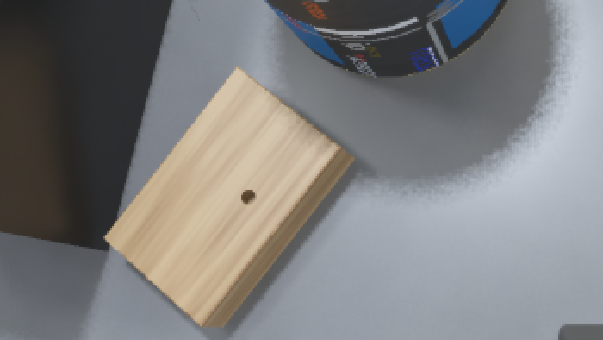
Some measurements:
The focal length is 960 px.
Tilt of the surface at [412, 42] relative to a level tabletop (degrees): 90
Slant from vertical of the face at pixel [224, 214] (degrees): 90
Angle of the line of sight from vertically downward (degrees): 18
